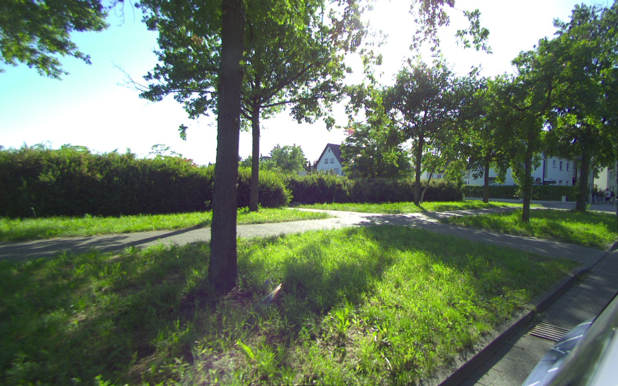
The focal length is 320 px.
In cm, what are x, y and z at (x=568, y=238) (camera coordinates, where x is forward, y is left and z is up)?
(939, -775, -140)

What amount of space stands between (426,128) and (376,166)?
26654mm

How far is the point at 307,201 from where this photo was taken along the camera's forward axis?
2489cm

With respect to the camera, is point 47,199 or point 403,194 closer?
point 47,199

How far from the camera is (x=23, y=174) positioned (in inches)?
444

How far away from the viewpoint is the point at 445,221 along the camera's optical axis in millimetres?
12522

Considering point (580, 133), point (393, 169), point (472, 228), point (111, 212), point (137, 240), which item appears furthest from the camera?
point (393, 169)

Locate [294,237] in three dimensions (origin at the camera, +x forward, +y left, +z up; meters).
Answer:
(7.07, 0.22, -1.03)

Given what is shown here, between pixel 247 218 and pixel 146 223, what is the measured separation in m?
2.98

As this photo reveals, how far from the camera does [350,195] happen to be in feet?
89.2

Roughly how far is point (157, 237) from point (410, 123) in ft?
54.6

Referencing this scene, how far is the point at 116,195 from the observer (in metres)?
12.2

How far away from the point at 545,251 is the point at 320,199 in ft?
61.0

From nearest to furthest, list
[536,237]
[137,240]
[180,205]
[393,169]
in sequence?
[137,240]
[536,237]
[180,205]
[393,169]

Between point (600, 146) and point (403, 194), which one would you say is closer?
point (600, 146)

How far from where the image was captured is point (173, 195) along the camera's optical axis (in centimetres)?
1344

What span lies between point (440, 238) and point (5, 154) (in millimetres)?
14494

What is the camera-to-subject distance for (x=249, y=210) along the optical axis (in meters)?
12.6

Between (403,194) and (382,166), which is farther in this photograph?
(382,166)

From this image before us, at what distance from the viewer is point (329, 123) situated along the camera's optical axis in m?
14.9

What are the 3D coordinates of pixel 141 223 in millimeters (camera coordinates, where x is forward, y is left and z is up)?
(8662, 4420, -877)

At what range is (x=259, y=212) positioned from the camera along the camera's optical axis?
11.9 m

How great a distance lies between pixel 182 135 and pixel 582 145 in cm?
2148
